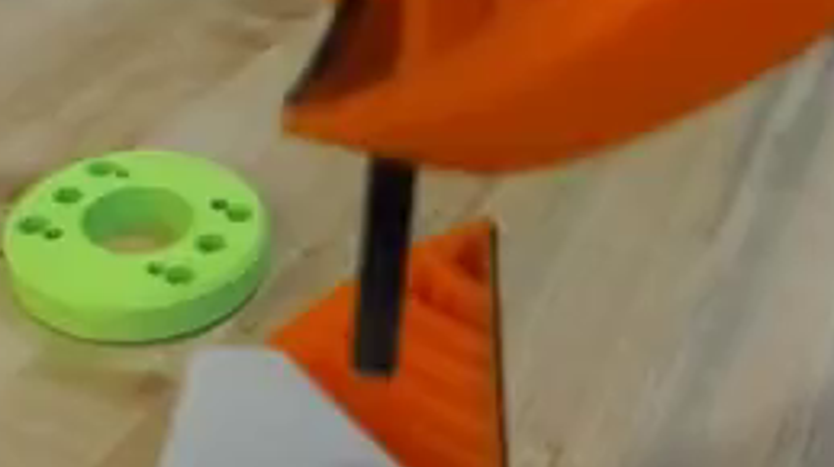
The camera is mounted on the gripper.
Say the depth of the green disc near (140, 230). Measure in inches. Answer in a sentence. The camera sees the green disc near (140, 230) at a depth of 16.9 inches.
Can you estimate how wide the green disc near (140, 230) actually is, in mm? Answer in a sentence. The estimated width of the green disc near (140, 230) is 85 millimetres.
